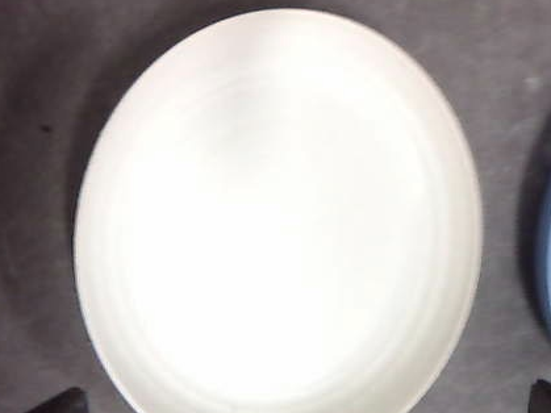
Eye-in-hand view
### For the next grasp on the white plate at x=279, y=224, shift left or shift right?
Left

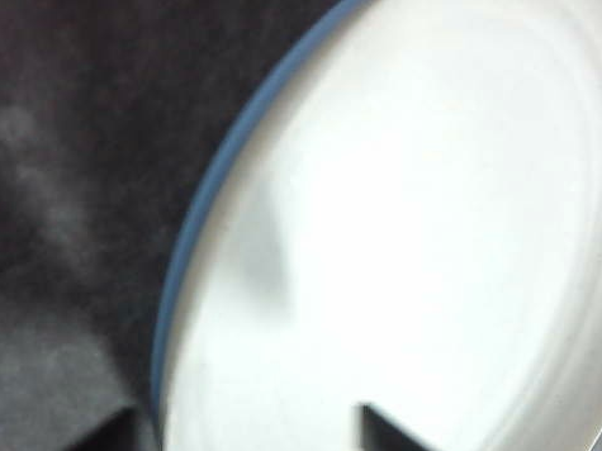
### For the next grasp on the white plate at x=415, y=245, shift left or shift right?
Right

